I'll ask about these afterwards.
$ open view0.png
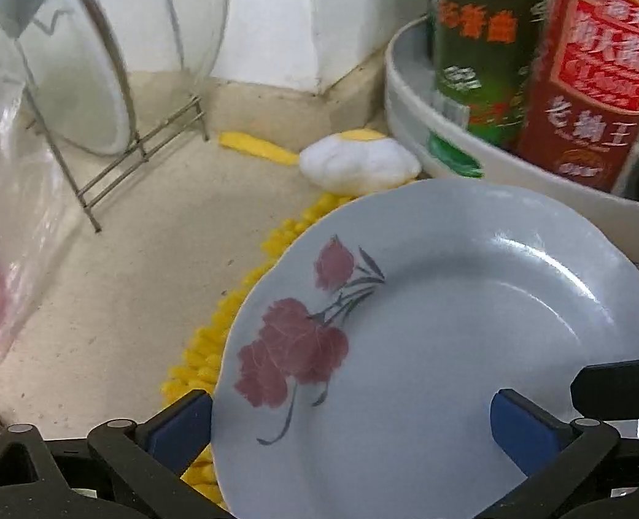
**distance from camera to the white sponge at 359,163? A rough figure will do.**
The white sponge at 359,163 appears at a camera distance of 25 cm.

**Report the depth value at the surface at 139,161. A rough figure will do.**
The depth of the surface at 139,161 is 31 cm.

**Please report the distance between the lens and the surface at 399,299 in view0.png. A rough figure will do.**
The camera sees the surface at 399,299 in view0.png at a depth of 15 cm.

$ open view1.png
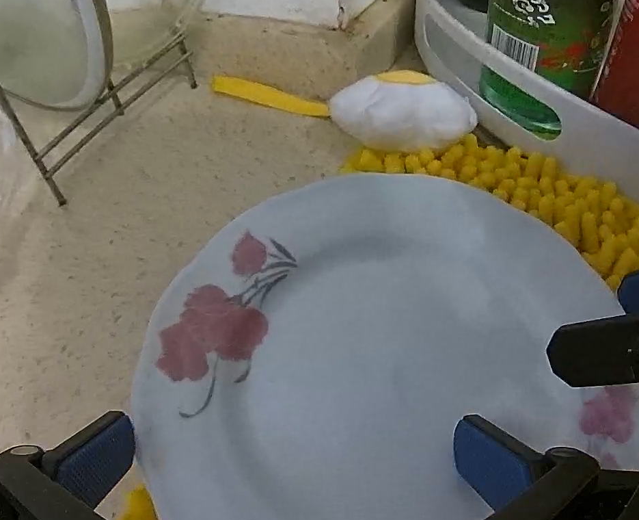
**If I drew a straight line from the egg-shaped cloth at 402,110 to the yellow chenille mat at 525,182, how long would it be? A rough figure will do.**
The egg-shaped cloth at 402,110 and the yellow chenille mat at 525,182 sit about 6 cm from each other.

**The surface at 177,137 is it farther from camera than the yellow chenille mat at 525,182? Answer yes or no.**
yes

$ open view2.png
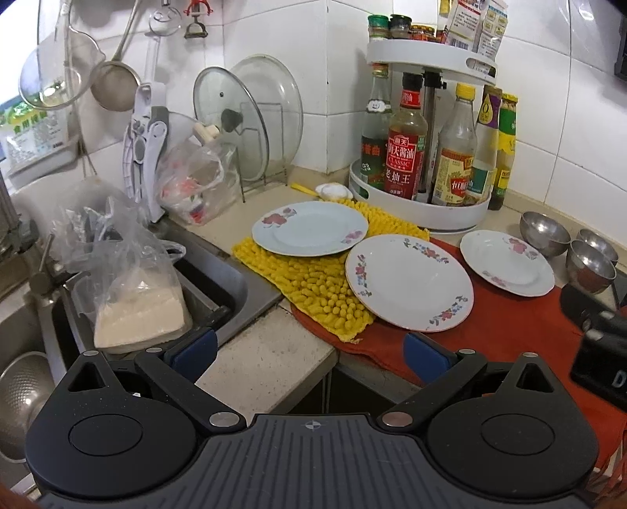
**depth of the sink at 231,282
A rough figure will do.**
The camera sees the sink at 231,282 at a depth of 40 cm.

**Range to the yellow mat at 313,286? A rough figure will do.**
The estimated depth of the yellow mat at 313,286 from the camera is 35 cm.

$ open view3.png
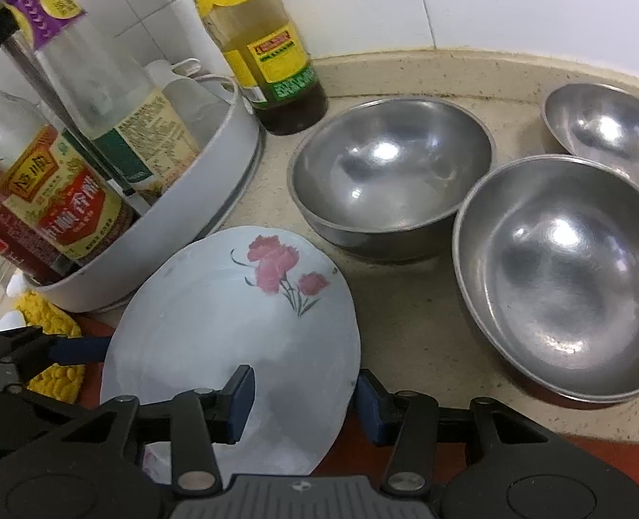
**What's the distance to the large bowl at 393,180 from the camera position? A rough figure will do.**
Along the camera's viewing axis, the large bowl at 393,180 is 22 cm out.

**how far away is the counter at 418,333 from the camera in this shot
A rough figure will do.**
The counter at 418,333 appears at a camera distance of 18 cm.

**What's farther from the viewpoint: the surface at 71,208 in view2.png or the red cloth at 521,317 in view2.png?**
Ranking the surface at 71,208 in view2.png and the red cloth at 521,317 in view2.png by depth, the farther comes out as the surface at 71,208 in view2.png.

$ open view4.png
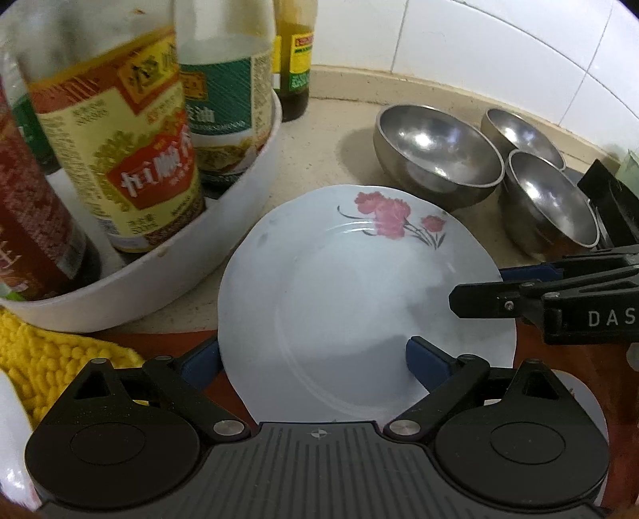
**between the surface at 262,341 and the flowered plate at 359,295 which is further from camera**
Comparing how far the surface at 262,341 and the flowered plate at 359,295 are from the camera, the farther is the flowered plate at 359,295.

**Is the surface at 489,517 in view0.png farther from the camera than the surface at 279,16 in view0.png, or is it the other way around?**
Between the surface at 489,517 in view0.png and the surface at 279,16 in view0.png, the object deeper in the scene is the surface at 279,16 in view0.png.

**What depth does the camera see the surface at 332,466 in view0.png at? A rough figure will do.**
The surface at 332,466 in view0.png has a depth from the camera of 13 cm.

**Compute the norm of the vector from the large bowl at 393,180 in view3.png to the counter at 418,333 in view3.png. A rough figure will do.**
The distance from the large bowl at 393,180 in view3.png to the counter at 418,333 in view3.png is 10 cm.

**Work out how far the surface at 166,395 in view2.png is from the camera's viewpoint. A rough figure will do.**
The z-distance from the camera to the surface at 166,395 in view2.png is 7 cm.

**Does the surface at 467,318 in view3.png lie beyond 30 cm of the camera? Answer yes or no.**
no

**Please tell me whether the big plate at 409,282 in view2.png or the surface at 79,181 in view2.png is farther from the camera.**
Out of the big plate at 409,282 in view2.png and the surface at 79,181 in view2.png, the one further from the camera is the surface at 79,181 in view2.png.

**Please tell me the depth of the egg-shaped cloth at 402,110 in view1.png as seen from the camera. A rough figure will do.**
From the lens, the egg-shaped cloth at 402,110 in view1.png is about 22 cm away.

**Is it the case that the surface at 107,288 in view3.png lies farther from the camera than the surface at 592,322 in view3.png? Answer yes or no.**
yes

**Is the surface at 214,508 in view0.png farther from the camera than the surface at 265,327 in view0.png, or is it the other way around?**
For the surface at 214,508 in view0.png versus the surface at 265,327 in view0.png, the deeper object is the surface at 265,327 in view0.png.

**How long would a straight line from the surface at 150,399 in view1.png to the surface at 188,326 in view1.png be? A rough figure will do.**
Measured in 3D, the distance from the surface at 150,399 in view1.png to the surface at 188,326 in view1.png is 3 cm.

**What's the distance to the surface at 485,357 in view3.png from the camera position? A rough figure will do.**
The depth of the surface at 485,357 in view3.png is 16 cm.

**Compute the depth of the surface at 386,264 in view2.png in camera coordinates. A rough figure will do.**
The distance between the lens and the surface at 386,264 in view2.png is 39 cm.

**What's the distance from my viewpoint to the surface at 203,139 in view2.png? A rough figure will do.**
The surface at 203,139 in view2.png sits 51 cm from the camera.

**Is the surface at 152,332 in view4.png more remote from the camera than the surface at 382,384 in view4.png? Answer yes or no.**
yes

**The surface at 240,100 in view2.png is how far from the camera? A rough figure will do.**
The depth of the surface at 240,100 in view2.png is 46 cm.

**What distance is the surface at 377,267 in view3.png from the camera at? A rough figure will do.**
Measured from the camera, the surface at 377,267 in view3.png is 21 cm away.

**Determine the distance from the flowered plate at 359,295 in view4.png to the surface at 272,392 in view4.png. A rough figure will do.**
A straight line from the flowered plate at 359,295 in view4.png to the surface at 272,392 in view4.png would be 7 cm long.

